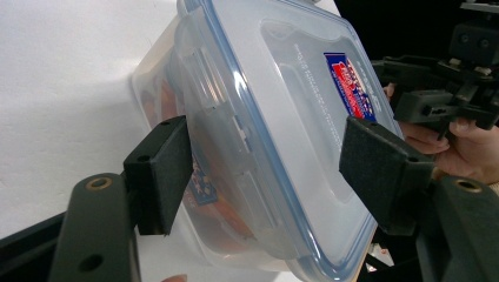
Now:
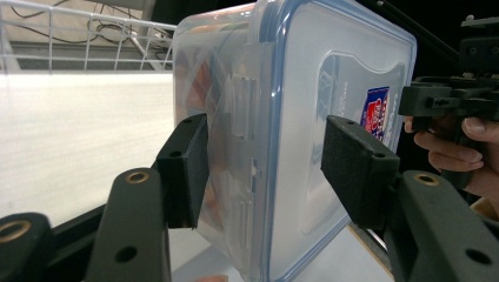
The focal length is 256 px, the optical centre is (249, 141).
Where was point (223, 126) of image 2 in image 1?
moved
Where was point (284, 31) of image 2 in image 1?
out of view
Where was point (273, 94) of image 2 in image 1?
moved
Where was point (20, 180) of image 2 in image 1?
out of view
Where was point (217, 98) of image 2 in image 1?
moved
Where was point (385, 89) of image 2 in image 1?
moved
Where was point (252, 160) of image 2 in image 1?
moved
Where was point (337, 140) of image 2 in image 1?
on the gripper
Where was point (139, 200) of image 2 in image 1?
on the gripper
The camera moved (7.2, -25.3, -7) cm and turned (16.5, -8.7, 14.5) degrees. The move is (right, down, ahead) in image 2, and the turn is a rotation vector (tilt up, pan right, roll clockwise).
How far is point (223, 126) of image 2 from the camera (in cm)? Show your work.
Same point in image 1: it moved, so can't triangulate
Estimated depth ≈ 11.4 cm
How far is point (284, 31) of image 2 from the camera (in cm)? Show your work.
Same point in image 1: out of view, so can't triangulate
Estimated depth ≈ 9.0 cm
